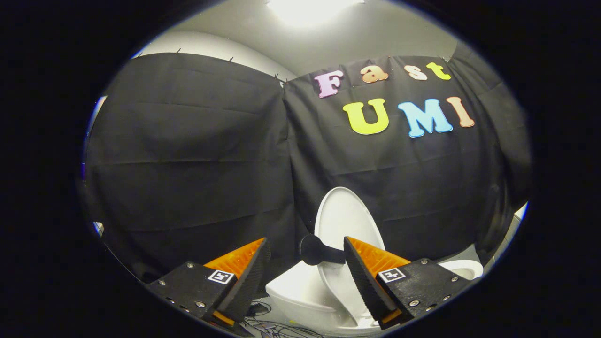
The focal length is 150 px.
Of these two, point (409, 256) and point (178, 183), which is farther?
point (409, 256)

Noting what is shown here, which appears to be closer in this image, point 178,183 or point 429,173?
point 178,183

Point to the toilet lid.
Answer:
(344, 213)

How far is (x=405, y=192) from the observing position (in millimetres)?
832

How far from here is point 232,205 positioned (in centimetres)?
75.1

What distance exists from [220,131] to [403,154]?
1111mm

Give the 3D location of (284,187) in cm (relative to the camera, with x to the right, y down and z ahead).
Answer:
(-15.4, 9.6, 103.3)

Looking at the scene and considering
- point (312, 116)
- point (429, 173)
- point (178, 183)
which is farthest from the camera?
point (312, 116)

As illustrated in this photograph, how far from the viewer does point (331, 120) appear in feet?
3.325

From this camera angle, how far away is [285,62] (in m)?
1.684

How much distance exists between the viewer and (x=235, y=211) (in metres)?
0.760

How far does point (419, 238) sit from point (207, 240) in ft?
4.323

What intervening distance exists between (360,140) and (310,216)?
692 millimetres

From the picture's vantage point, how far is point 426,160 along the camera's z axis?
767mm

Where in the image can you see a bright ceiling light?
(304, 9)

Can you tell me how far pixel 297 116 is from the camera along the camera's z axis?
3.568ft

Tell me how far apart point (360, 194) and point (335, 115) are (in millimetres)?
653

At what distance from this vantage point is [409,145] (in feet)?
2.677

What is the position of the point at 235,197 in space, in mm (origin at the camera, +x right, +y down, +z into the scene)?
(-397, 140, 772)
